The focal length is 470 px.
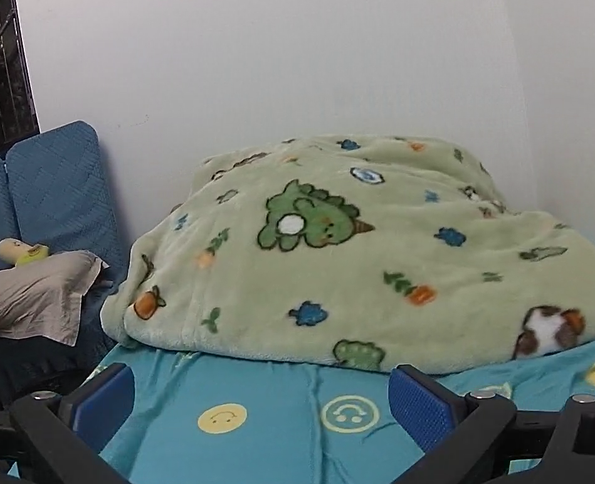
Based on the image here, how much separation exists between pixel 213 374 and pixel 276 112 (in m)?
0.780

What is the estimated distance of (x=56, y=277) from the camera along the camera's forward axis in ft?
3.136

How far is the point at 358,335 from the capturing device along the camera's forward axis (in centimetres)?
62.5

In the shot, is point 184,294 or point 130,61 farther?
point 130,61

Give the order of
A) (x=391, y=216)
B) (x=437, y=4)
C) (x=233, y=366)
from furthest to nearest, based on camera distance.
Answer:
(x=437, y=4)
(x=391, y=216)
(x=233, y=366)

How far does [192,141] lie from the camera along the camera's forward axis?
4.144 feet

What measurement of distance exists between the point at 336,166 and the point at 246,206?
0.203 meters

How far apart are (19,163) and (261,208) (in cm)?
89.8

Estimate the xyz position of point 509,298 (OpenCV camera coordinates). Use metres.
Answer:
(0.284, 0.073, 0.578)

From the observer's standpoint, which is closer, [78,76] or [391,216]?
[391,216]

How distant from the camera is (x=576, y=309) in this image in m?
0.525

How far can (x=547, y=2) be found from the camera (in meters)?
0.846

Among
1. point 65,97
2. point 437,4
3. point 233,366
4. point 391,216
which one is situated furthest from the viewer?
point 65,97

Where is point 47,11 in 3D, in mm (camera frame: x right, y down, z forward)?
(-771, -737, 1193)

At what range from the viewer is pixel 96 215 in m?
1.259

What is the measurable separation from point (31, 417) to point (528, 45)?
1.272m

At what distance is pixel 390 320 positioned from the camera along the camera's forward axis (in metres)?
0.627

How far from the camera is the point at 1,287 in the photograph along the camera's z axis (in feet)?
3.123

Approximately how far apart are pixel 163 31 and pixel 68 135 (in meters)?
0.410

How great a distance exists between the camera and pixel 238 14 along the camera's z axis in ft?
3.814

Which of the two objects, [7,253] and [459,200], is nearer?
[459,200]

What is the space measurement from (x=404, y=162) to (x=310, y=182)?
30.2 centimetres

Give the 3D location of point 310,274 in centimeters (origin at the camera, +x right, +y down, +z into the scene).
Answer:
(2.0, 4.8, 71.1)
